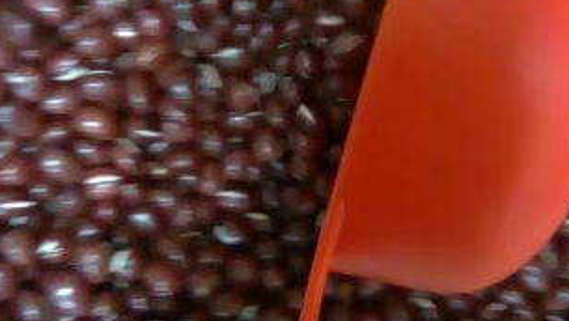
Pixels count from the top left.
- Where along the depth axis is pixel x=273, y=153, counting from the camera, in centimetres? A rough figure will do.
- ~11 cm
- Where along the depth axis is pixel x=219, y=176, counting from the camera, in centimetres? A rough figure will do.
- ~11 cm
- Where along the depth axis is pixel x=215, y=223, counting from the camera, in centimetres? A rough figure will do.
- ~11 cm
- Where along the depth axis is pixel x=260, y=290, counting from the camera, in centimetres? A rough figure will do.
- ~11 cm
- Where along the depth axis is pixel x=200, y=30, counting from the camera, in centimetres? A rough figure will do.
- ~11 cm
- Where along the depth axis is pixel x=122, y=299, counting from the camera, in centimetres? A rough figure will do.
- ~11 cm
